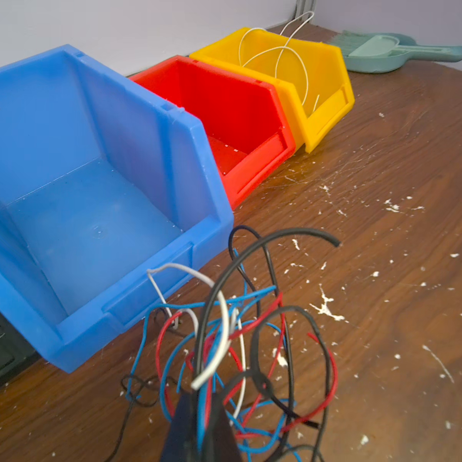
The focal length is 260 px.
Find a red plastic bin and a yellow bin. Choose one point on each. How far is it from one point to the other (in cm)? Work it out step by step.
Red plastic bin: at (236, 106), depth: about 30.7 cm
Yellow bin: at (313, 118), depth: about 29.3 cm
Difference across the image: about 8.7 cm
Depth difference = 30.7 - 29.3 = 1.4 cm
Total distance = sqrt(difference across the image^2 + depth difference^2) = sqrt(8.7^2 + 1.4^2) = 8.8 cm
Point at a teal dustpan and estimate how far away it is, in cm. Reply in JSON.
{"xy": [375, 53], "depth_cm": 44.6}
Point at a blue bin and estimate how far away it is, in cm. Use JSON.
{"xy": [69, 169], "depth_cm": 32.4}
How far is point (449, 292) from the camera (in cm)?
21.8
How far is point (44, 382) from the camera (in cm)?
19.2
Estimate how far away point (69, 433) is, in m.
0.17
